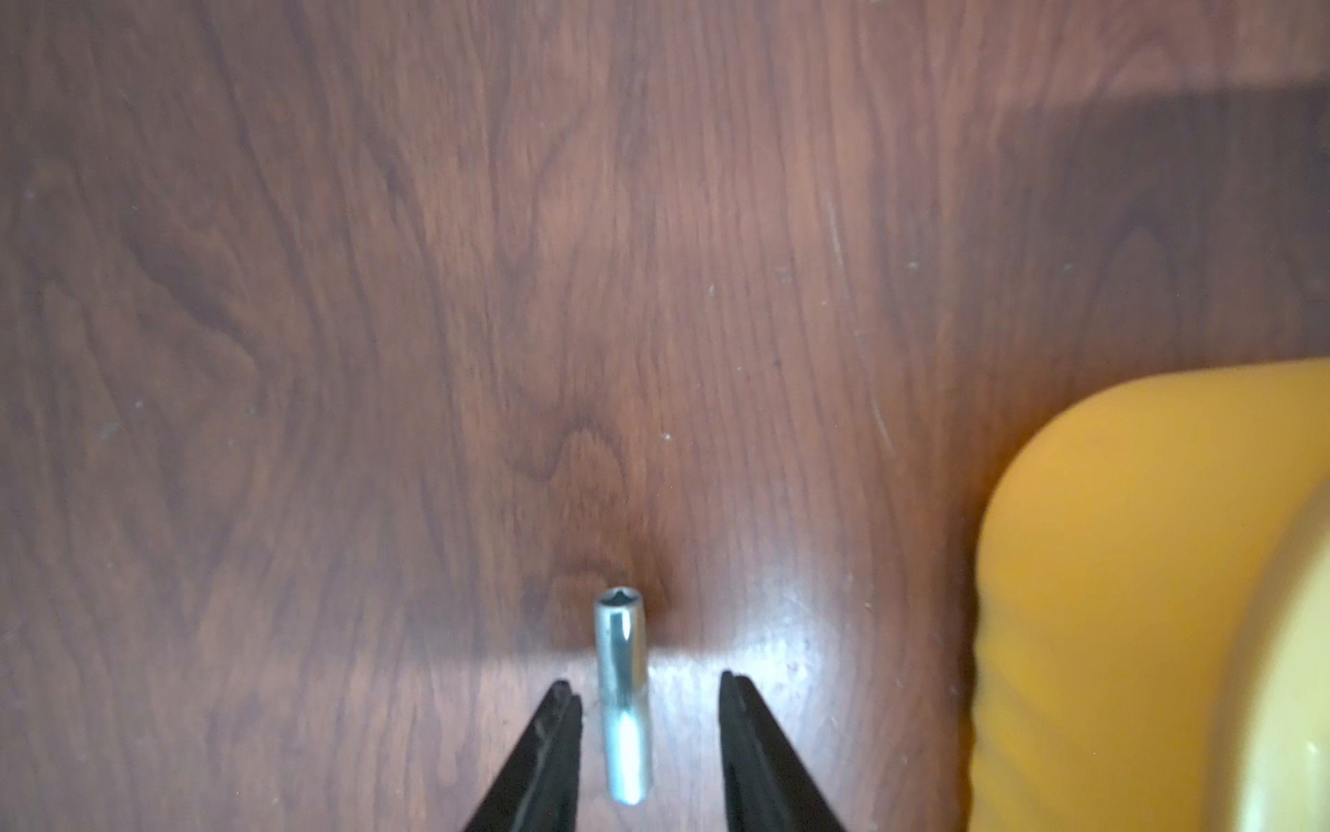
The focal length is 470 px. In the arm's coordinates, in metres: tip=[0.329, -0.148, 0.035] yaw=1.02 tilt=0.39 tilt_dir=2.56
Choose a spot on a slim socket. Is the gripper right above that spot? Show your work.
Slim socket: pixel (620, 649)
Going straight down, the gripper lands at: (657, 628)
Error right in the picture ≈ -0.009 m
Error up in the picture ≈ 0.001 m
Picture right, in the arm's axes = (cos(yaw), sin(yaw)) = (cos(1.02), sin(1.02)) = (0.523, 0.852)
Picture up, in the arm's axes = (-sin(yaw), cos(yaw)) = (-0.852, 0.523)
Move = error right * picture right + error up * picture up = -0.009 * (0.523, 0.852) + 0.001 * (-0.852, 0.523) = (-0.006, -0.007) m
Goal = tip + move = (0.329, -0.148) + (-0.006, -0.007) = (0.323, -0.155) m
Length of the move = sqrt((-0.006)^2 + (-0.007)^2) = 0.009 m
Lined up (within 0.02 m)? 0.009 < 0.02, so yes
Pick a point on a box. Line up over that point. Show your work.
Box: pixel (1116, 576)
Going straight down, the gripper lands at: (657, 628)
Error right in the picture ≈ 0.074 m
Error up in the picture ≈ 0.029 m
Picture right, in the arm's axes = (cos(yaw), sin(yaw)) = (cos(1.02), sin(1.02)) = (0.523, 0.852)
Picture up, in the arm's axes = (-sin(yaw), cos(yaw)) = (-0.852, 0.523)
Move = error right * picture right + error up * picture up = 0.074 * (0.523, 0.852) + 0.029 * (-0.852, 0.523) = (0.014, 0.078) m
Goal = tip + move = (0.329, -0.148) + (0.014, 0.078) = (0.343, -0.070) m
Length of the move = sqrt(0.014^2 + 0.078^2) = 0.079 m
Lined up before the move (within 0.02 m)? 0.079 >= 0.02, so no
